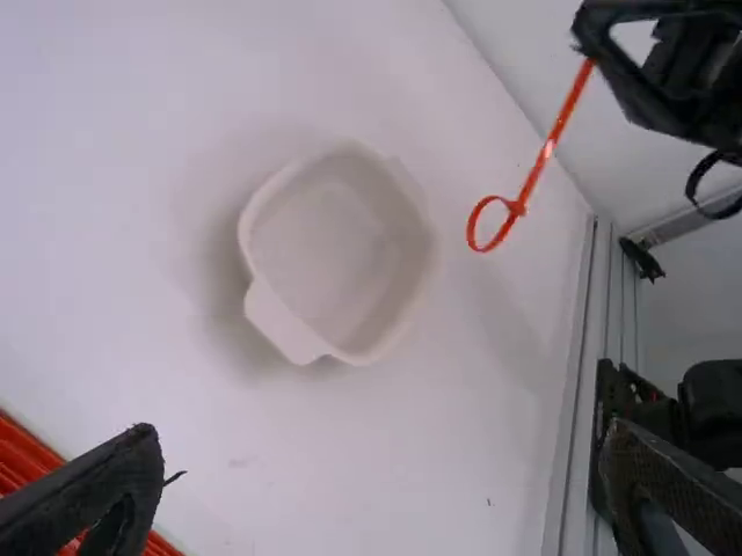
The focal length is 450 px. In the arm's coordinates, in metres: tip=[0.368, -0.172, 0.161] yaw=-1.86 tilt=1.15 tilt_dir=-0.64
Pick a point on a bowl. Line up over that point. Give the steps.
Bowl: at (267, 311)
Spot straight below the gripper: (146, 517)
Offset right in the picture ≈ 0.030 m
Offset up in the picture ≈ 0.110 m
Picture right, in the arm's axes = (cos(yaw), sin(yaw)) = (cos(-1.86), sin(-1.86)) = (-0.285, -0.958)
Picture up, in the arm's axes = (-sin(yaw), cos(yaw)) = (0.958, -0.285)
Move = offset right * picture right + offset up * picture up = 0.030 * (-0.285, -0.958) + 0.110 * (0.958, -0.285) = (0.097, -0.060) m
Target = tip + move = (0.368, -0.172) + (0.097, -0.060) = (0.465, -0.232) m
Distance to move = sqrt(0.097^2 + (-0.060)^2) = 0.114 m
Already lined up (within 0.02 m)? 0.114 >= 0.02, so no
